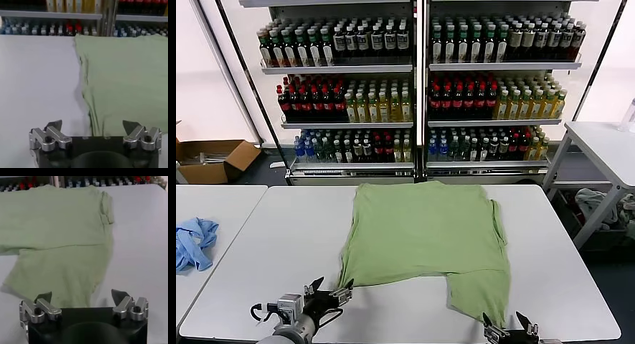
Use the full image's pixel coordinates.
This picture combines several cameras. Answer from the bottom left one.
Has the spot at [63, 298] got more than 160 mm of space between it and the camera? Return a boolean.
true

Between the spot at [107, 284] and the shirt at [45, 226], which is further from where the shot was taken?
the shirt at [45, 226]

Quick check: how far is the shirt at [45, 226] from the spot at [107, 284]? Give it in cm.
24.6 cm

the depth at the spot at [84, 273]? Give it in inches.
10.8 in

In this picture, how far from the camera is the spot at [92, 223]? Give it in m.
0.414 m

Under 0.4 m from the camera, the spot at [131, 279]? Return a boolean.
true

